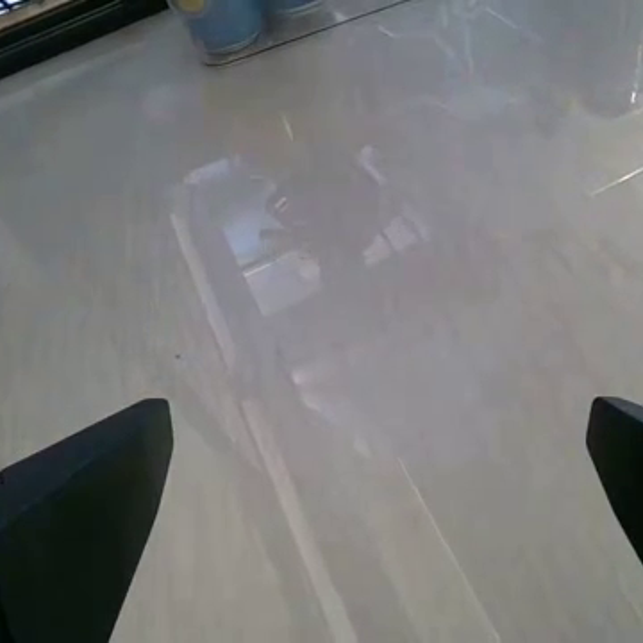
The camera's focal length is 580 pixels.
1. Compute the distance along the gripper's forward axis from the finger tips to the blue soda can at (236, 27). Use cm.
42.1 cm.
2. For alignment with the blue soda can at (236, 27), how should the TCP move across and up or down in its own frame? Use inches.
3.5 in to the left / 4.5 in up.
